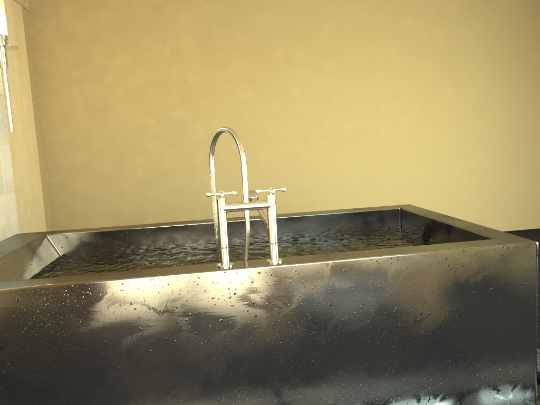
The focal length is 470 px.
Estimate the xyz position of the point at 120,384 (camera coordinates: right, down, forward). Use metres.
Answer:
(-0.48, 0.60, 1.50)

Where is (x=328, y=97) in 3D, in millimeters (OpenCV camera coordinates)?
(607, -1022, 4873)

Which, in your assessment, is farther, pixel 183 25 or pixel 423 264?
pixel 183 25

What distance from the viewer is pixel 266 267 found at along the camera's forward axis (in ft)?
4.97

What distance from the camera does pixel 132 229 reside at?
241 cm

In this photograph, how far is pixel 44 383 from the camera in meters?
1.46

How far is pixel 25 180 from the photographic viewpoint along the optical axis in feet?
13.3

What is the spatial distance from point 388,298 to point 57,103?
405cm

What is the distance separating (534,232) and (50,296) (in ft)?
17.0

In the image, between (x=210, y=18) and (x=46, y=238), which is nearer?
(x=46, y=238)

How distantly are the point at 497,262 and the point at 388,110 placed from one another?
357 cm

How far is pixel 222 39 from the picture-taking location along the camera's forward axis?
4.68 metres

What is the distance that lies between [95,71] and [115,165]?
933mm

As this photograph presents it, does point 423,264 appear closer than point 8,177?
Yes

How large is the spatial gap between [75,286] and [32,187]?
3.19 metres

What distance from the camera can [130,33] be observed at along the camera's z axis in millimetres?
4562

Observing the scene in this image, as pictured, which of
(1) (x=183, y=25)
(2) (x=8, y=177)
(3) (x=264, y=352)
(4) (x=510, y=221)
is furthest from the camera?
(4) (x=510, y=221)

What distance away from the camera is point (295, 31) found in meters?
4.76

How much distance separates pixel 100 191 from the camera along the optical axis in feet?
15.4

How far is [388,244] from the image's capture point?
2223 millimetres

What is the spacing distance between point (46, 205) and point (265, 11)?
9.48ft

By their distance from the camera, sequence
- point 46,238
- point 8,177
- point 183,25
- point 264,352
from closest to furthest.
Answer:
point 264,352 → point 46,238 → point 8,177 → point 183,25

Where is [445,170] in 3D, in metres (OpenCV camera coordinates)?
(1.93, -0.28, 5.12)
